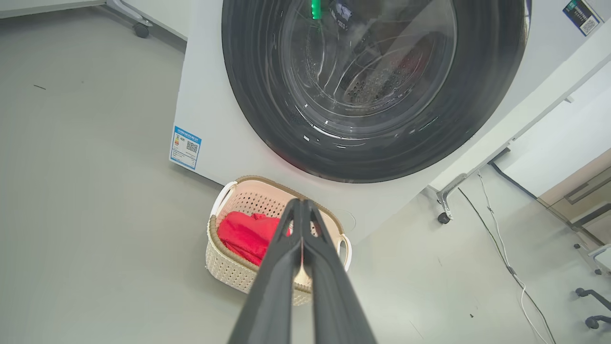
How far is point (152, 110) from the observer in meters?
0.725

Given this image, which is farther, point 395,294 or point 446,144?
point 395,294

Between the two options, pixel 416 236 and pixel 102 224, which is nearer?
pixel 102 224

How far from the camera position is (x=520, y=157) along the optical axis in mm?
2762

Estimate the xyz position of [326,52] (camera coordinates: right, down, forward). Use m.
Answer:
(0.040, -0.218, 0.442)

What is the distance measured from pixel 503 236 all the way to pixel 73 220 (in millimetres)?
2033

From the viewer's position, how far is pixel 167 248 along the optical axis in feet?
1.530

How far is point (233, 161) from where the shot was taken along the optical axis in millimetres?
566

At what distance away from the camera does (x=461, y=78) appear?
1.252 ft

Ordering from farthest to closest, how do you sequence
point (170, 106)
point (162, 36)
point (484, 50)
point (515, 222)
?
1. point (515, 222)
2. point (162, 36)
3. point (170, 106)
4. point (484, 50)

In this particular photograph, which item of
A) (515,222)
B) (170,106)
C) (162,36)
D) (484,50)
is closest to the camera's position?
(484,50)

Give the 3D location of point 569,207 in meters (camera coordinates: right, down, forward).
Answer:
(3.511, 0.514, 2.952)

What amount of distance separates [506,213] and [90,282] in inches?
96.39

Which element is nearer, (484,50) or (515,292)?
(484,50)

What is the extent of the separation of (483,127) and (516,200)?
8.668 feet

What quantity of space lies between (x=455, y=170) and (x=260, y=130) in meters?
1.084

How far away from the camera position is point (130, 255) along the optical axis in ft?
1.403

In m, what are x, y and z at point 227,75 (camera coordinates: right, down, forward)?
(-0.147, -0.175, 0.444)

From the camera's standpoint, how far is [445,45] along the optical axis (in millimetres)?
382

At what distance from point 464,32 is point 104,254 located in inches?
27.80

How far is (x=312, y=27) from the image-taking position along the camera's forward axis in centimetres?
41.4

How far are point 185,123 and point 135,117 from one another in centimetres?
27.4

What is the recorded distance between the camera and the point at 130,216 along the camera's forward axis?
476 millimetres
